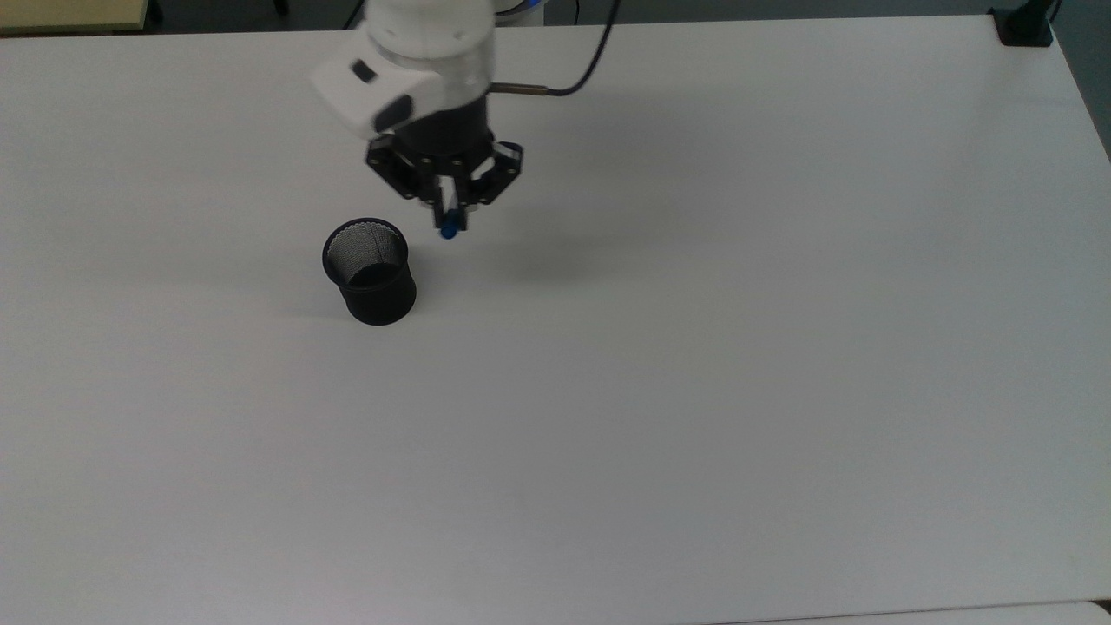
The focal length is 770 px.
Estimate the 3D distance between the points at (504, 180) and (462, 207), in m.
0.06
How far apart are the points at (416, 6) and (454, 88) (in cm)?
7.1
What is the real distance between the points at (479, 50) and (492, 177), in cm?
15.2
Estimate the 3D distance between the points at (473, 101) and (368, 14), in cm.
9.8
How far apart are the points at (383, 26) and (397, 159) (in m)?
0.17
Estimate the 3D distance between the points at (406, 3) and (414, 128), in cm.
11.9
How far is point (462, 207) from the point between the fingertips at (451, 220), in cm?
3.9
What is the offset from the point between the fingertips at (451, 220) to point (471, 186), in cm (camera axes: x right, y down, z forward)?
2.4, -2.6, -4.3
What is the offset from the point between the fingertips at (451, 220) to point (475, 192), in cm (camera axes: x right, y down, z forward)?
2.7, -2.0, -4.8
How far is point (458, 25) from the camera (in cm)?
50.1
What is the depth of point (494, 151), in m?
0.64
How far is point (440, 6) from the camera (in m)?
0.48
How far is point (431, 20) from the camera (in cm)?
48.9
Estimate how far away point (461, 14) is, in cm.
49.6
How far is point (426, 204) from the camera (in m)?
0.70
